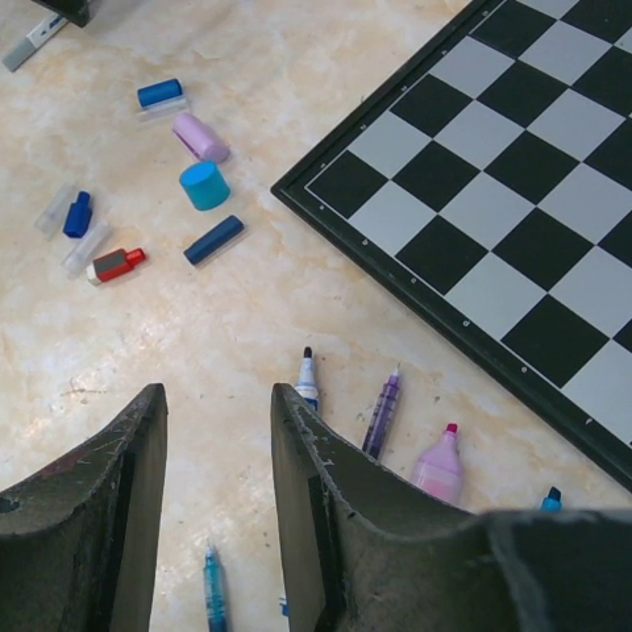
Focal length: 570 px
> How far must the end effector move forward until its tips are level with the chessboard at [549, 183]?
0.173 m
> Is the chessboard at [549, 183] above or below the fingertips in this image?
above
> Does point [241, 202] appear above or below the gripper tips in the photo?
above
